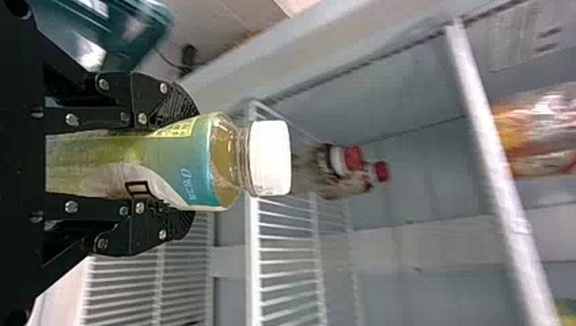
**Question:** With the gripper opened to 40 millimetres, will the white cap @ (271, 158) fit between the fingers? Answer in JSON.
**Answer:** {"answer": true}

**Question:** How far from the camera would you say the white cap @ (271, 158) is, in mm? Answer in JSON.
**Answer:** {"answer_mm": 142}

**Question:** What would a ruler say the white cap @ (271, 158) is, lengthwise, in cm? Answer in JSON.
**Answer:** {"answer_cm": 3.7}

